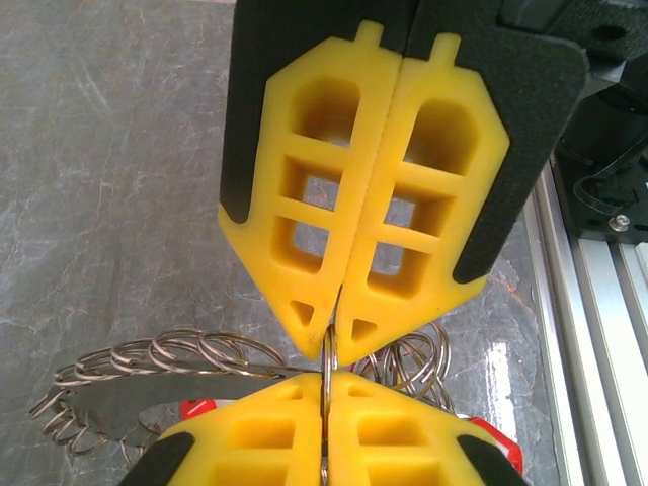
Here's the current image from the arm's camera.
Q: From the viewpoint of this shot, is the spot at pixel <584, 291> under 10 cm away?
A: no
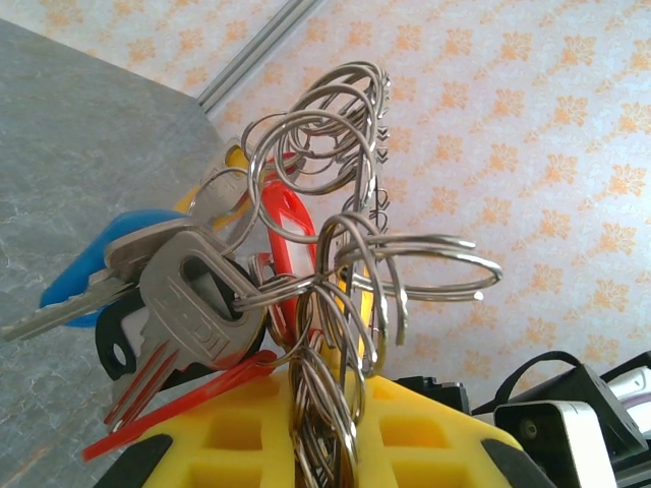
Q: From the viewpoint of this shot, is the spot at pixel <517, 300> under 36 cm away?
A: no
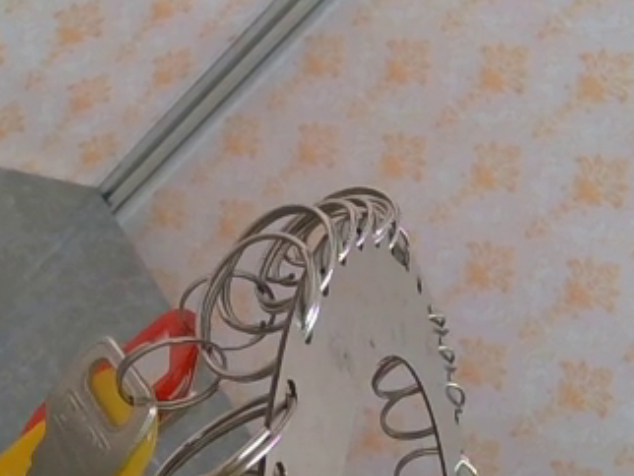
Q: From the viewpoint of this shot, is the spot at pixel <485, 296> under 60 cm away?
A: no
